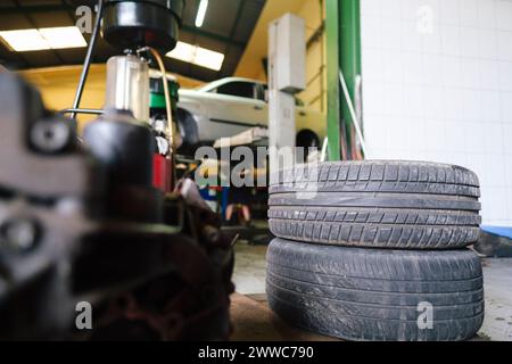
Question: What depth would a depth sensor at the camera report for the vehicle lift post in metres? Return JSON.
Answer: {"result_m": 4.50}

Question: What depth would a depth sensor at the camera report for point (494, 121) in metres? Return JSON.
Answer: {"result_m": 4.60}

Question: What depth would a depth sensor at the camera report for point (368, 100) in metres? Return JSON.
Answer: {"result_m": 4.23}

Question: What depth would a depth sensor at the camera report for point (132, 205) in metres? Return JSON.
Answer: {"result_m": 1.33}

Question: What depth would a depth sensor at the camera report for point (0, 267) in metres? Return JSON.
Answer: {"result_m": 1.22}

